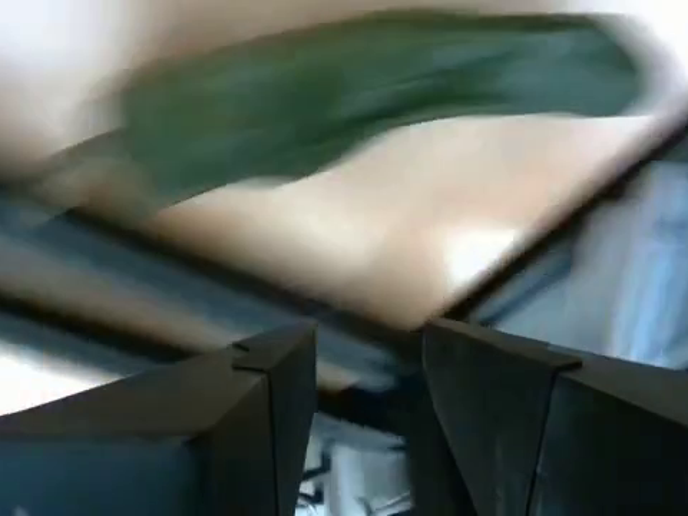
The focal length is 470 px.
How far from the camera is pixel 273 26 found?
10.7cm

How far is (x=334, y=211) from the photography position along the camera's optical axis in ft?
0.51

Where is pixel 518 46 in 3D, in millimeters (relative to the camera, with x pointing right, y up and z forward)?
(44, 54, 120)

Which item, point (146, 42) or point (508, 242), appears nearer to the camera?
point (146, 42)

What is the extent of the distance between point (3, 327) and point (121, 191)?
2.43 inches

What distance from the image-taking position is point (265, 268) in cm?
16.7

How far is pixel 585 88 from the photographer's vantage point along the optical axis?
0.436ft

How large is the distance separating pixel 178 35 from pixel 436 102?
0.217 ft

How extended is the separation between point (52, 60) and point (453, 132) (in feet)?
0.36

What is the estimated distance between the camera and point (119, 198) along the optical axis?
0.427ft

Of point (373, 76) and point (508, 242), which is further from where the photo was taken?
point (508, 242)

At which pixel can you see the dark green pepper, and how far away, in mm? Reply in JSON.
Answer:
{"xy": [361, 92], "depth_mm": 117}

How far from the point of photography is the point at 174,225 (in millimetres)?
144

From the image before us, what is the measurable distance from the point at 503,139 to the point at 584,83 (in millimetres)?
26

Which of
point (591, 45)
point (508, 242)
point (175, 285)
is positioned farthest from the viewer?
point (508, 242)

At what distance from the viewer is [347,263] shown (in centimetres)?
17.5

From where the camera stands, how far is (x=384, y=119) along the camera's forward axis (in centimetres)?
12.5

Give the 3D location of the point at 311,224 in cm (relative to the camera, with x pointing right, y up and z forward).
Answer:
(-1.1, 1.1, 15.8)
